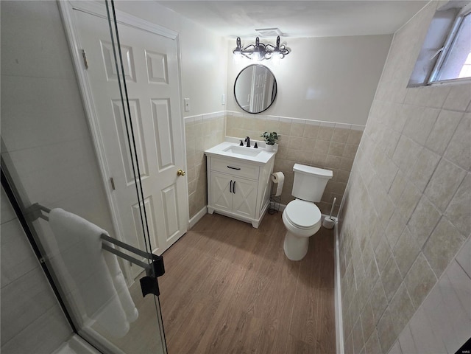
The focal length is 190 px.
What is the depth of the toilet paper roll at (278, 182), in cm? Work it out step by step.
Edge pixels: (276, 171), (280, 195)
Real size ~ 29.2 cm
Size in pixels = sqrt((280 - 276)**2 + (195 - 171)**2) = 24 px
Depth = focal length * real size / size in pixels = 190 * 29.2 / 24 = 231.2 cm
